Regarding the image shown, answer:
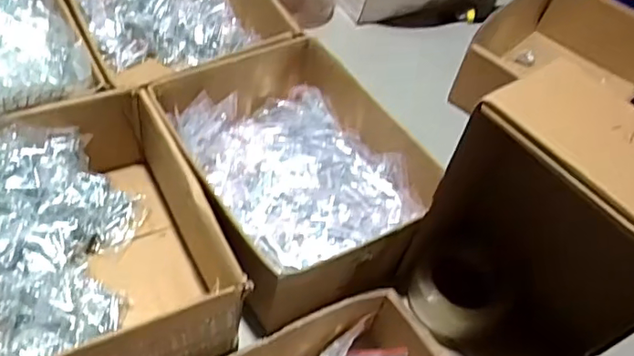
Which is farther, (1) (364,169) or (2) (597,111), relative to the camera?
(1) (364,169)

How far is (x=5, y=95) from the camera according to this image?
621mm

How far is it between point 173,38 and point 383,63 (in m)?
0.363

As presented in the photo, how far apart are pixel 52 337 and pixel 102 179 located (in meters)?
0.222

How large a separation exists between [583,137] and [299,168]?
1.127ft

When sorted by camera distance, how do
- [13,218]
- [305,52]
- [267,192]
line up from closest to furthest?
[13,218] < [267,192] < [305,52]

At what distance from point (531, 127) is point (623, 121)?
2.63 inches

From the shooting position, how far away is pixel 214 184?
0.719 metres

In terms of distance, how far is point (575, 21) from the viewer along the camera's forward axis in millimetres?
1088

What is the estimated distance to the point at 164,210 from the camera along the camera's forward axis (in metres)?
0.711

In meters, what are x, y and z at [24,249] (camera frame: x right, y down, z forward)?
(-0.298, 0.072, 0.559)

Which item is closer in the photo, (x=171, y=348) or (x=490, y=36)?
(x=171, y=348)

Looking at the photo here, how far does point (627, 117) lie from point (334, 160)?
0.360 meters

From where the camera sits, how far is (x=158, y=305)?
619 millimetres

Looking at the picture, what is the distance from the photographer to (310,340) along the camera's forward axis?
0.540m

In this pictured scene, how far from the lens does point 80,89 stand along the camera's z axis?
671mm

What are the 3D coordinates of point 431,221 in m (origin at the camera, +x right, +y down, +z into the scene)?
(0.118, 0.047, 0.606)

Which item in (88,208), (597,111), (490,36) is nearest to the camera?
(597,111)

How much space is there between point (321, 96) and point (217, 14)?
24.7cm

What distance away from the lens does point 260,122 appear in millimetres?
804

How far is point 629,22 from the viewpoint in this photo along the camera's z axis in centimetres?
104.3

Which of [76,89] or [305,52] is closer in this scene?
[76,89]

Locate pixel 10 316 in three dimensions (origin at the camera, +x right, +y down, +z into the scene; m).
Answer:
(-0.299, 0.135, 0.529)
